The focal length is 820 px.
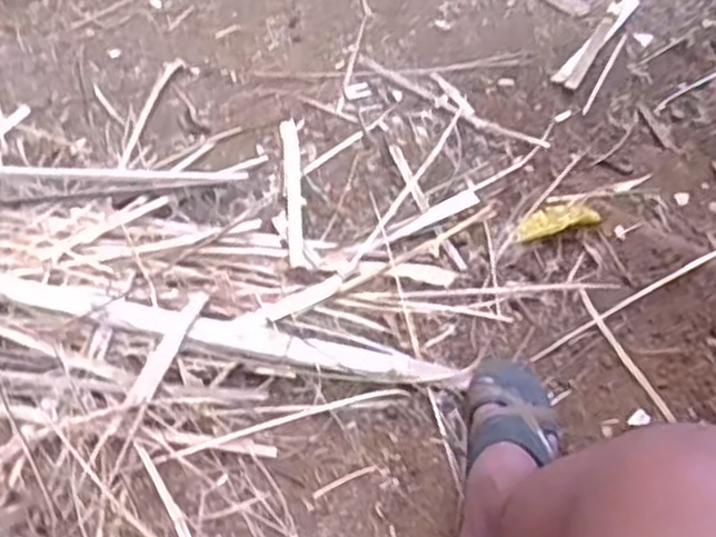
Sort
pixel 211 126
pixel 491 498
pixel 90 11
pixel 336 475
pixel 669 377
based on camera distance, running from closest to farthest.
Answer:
pixel 491 498 → pixel 336 475 → pixel 669 377 → pixel 211 126 → pixel 90 11

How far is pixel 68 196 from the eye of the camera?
113.2 cm

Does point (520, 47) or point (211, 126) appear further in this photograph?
point (520, 47)

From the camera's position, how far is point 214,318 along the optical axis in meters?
1.024

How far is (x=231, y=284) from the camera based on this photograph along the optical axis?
1.069 m

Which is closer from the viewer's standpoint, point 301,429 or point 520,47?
point 301,429

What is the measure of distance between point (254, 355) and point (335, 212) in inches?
11.26

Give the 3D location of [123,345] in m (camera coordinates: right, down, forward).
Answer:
(-0.291, 0.096, 1.000)

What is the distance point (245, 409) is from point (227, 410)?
0.021 meters

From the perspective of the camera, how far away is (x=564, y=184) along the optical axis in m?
1.301

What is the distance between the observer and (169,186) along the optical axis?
1144mm

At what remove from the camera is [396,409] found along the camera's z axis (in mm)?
1003

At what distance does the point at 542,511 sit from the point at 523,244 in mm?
648

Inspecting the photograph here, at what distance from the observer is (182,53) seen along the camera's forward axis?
4.498ft

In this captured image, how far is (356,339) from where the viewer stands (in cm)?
106.9

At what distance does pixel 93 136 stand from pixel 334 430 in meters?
0.592

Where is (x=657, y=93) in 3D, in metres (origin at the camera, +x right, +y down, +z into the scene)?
(0.507, -0.292, 1.460)

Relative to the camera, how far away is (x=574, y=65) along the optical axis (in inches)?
57.25

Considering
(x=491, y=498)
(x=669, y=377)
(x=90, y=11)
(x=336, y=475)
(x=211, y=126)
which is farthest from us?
(x=90, y=11)

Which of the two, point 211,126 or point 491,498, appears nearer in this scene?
point 491,498

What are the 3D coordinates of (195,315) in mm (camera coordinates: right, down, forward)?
(-206, 60, 1021)

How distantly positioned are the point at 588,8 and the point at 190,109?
2.431ft

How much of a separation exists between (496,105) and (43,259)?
0.774 m
